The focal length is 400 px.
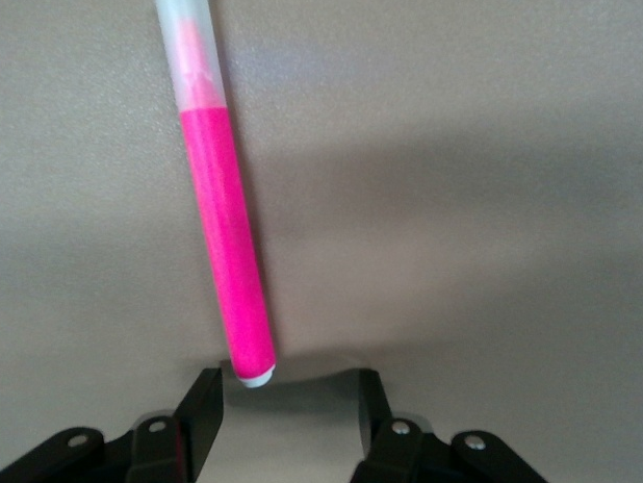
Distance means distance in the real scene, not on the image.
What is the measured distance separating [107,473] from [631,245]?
0.569 ft

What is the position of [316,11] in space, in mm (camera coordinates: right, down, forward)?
(-1, -71, 124)

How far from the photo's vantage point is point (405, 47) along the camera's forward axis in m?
0.125

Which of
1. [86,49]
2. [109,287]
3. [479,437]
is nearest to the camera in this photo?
[479,437]

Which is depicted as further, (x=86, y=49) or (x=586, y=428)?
(x=586, y=428)

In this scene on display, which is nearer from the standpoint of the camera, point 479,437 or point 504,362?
point 479,437

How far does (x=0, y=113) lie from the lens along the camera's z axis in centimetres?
13.8

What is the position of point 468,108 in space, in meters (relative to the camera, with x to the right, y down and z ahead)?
(0.047, -0.042, 0.128)

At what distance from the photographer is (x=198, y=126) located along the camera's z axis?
0.123 m

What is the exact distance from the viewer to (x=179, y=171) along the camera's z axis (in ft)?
0.456

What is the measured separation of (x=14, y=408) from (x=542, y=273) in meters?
0.218

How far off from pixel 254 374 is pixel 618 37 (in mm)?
159

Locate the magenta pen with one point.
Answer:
[226, 245]

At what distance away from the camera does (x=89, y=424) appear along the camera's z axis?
6.59 inches

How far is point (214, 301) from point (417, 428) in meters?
0.082

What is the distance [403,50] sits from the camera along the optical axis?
125 mm

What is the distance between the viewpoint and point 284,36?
127 mm

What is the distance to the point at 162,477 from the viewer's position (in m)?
0.088
